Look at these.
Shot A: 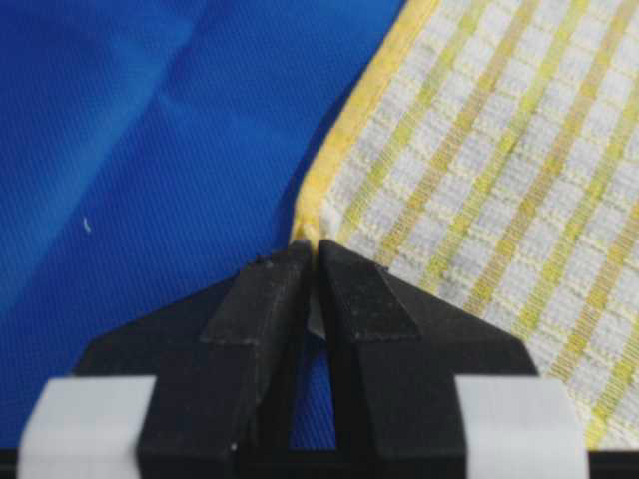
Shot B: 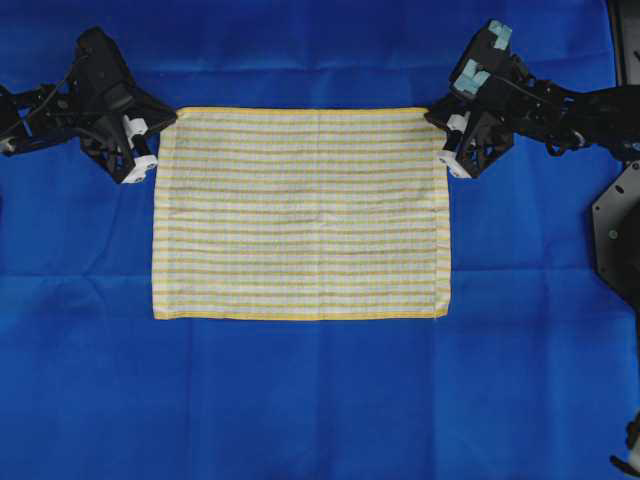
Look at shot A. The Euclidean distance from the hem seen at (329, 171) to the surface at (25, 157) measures 3 inches.
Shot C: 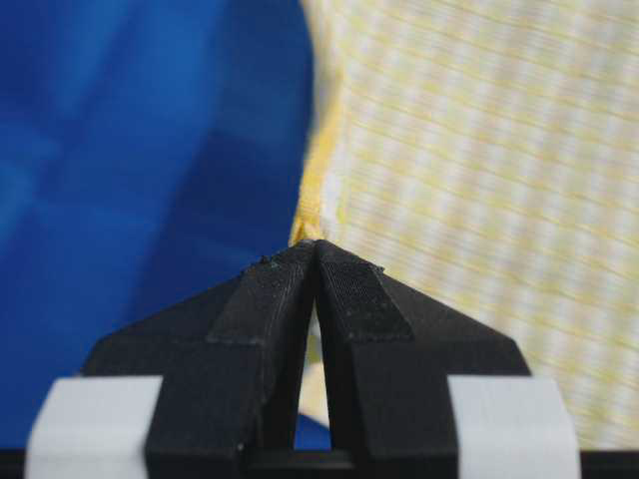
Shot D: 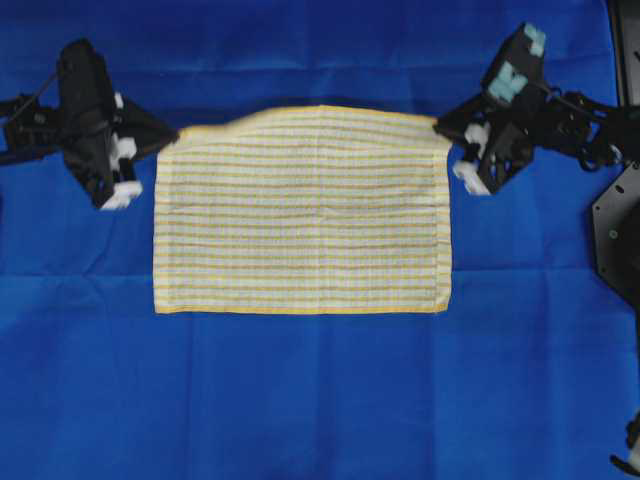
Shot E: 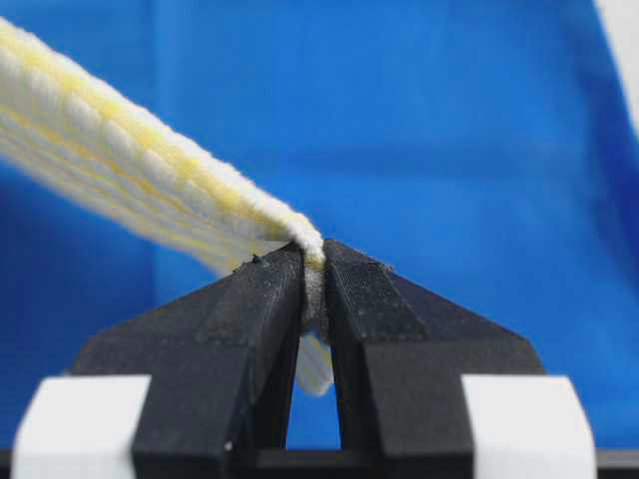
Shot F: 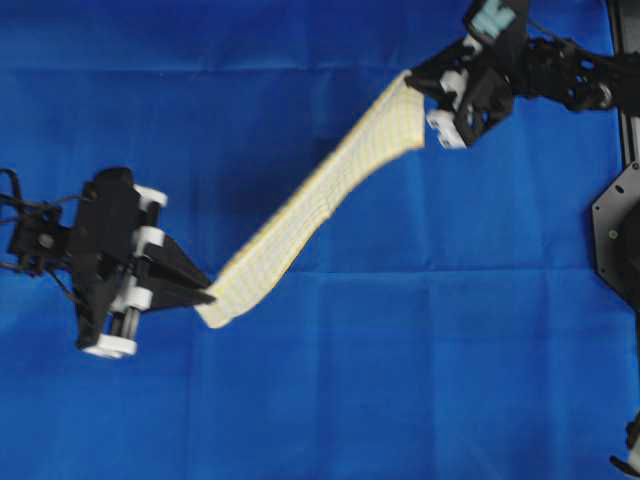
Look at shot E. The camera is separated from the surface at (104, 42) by 14 inches.
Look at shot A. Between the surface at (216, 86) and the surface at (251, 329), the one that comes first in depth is the surface at (251, 329).
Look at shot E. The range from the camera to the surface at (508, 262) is 14 inches.
